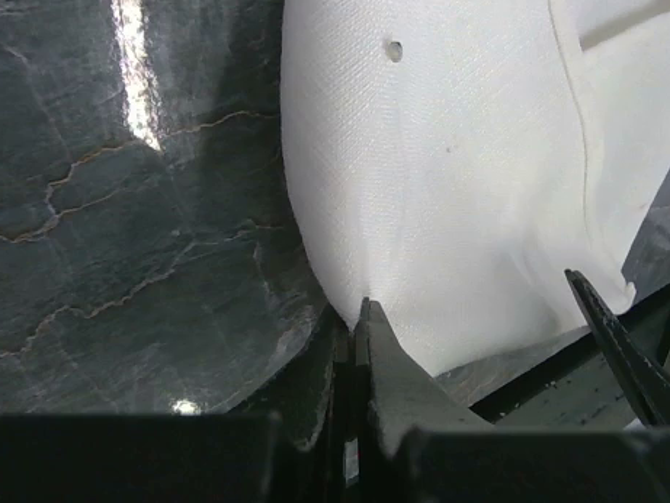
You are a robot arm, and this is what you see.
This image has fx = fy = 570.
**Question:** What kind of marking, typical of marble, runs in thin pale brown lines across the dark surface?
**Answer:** Veins

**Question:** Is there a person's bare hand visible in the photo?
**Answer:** No, there isn't.

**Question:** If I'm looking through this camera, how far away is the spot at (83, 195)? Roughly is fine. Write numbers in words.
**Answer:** one hundred twenty-six millimetres

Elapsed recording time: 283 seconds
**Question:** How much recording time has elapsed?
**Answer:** 283 seconds

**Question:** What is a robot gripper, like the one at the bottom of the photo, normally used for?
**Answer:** It is used for grasping and moving objects.

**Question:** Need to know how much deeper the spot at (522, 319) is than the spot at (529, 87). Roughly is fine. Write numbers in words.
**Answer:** forty-seven millimetres

